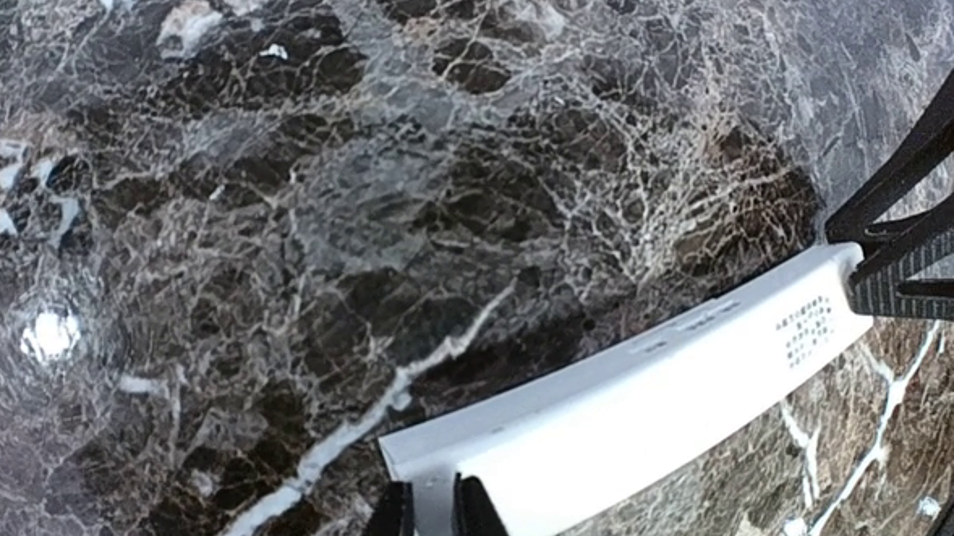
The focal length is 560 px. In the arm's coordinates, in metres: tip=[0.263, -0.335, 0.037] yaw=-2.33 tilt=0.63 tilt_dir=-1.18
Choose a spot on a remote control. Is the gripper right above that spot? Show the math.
Remote control: at (630, 407)
Spot straight below the gripper: (402, 461)
Gap right in the picture ~ 0.042 m
Gap up in the picture ~ 0.014 m
Picture right, in the arm's axes = (cos(yaw), sin(yaw)) = (cos(-2.33), sin(-2.33)) = (-0.688, -0.725)
Picture up, in the arm's axes = (-sin(yaw), cos(yaw)) = (0.725, -0.688)
Move = gap right * picture right + gap up * picture up = 0.042 * (-0.688, -0.725) + 0.014 * (0.725, -0.688) = (-0.019, -0.040) m
Goal = tip + move = (0.263, -0.335) + (-0.019, -0.040) = (0.244, -0.375) m
Distance to move = sqrt((-0.019)**2 + (-0.040)**2) = 0.044 m
Lined up (within 0.02 m)? 0.044 >= 0.02, so no
